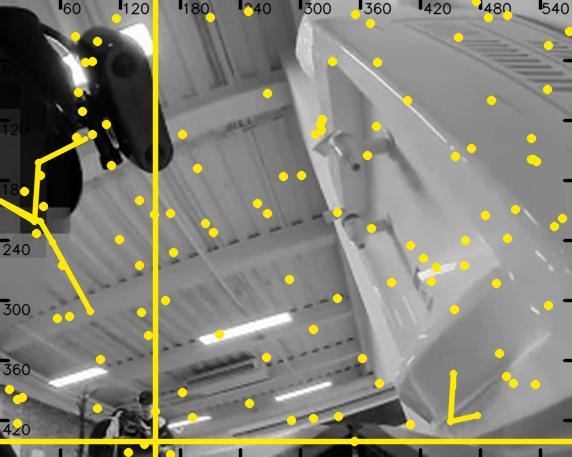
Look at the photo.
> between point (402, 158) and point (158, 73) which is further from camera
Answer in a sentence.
Of the two, point (402, 158) and point (158, 73), the farther is point (158, 73).
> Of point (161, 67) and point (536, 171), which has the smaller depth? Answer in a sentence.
Comparing how far point (161, 67) and point (536, 171) are from the camera, the nearer is point (536, 171).
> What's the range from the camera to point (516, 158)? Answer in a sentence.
The estimated depth of point (516, 158) from the camera is 0.10 m.
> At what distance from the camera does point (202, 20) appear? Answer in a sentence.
Relative to the camera, point (202, 20) sits at a depth of 1.93 m.
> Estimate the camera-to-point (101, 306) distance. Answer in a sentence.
Relative to the camera, point (101, 306) sits at a depth of 3.05 m.
